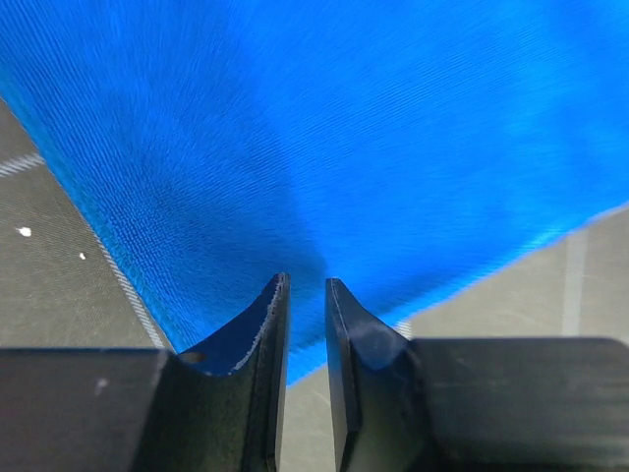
Given the spot at pixel x=295, y=68 and the spot at pixel x=225, y=380, return the one closer to the camera. Tell me briefly.
That's the spot at pixel x=225, y=380.
Given the spot at pixel x=82, y=136 and the spot at pixel x=499, y=80, return the one closer to the camera. Tell me briefly.
That's the spot at pixel x=82, y=136.
Given the spot at pixel x=596, y=279 and the spot at pixel x=60, y=45, return the one closer to the camera. Tell me briefly.
That's the spot at pixel x=60, y=45.
I'd like the distance from the camera to the spot at pixel x=595, y=321. In cm, please. Tell me briefly.
Around 24.0 centimeters.
Estimate, in the real 3D scene, the distance from the spot at pixel x=82, y=136 to the spot at pixel x=499, y=80. In cm, please. Tell me briefly.
Approximately 15.5 centimeters.
